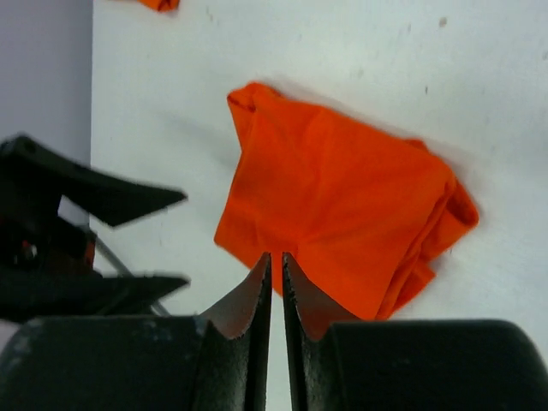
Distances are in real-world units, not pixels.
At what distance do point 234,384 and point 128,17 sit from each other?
0.58 m

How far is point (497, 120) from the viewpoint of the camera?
231 millimetres

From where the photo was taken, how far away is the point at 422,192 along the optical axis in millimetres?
244

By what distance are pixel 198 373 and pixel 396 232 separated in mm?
244

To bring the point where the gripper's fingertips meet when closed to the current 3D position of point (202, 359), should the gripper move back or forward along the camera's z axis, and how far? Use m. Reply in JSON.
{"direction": "back", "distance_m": 0.118}

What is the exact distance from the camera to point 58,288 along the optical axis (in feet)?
0.63

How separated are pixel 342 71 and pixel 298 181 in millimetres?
104

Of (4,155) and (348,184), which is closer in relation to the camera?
(4,155)

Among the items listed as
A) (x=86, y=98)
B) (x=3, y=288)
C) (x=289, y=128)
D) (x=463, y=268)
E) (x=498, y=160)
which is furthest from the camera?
(x=86, y=98)

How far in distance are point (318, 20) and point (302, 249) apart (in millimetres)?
212

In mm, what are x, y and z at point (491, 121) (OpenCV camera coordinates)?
(148, -63, 233)

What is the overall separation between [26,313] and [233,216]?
0.713ft

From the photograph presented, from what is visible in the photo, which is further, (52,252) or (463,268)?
(463,268)

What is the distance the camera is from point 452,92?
246 millimetres

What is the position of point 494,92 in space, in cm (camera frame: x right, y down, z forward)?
(14.7, -8.2, 22.9)

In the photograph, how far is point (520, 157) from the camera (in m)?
0.23

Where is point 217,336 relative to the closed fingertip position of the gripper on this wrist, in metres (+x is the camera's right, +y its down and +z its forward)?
(-0.005, -0.006, -0.116)

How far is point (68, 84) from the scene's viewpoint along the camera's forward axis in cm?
61.6

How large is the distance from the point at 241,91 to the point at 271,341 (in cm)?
32.4

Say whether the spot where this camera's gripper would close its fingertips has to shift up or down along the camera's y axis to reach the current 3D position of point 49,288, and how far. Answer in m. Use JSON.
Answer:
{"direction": "down", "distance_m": 0.026}

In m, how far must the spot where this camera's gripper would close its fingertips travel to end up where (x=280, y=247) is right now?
0.20

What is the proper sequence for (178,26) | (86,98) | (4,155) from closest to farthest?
(4,155), (178,26), (86,98)

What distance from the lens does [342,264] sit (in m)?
0.29

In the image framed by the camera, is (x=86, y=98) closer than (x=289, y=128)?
No

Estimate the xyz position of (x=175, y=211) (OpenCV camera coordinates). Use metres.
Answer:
(-0.158, 0.000, 0.504)

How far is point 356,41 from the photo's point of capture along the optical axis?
28.3cm

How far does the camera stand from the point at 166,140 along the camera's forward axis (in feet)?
1.59
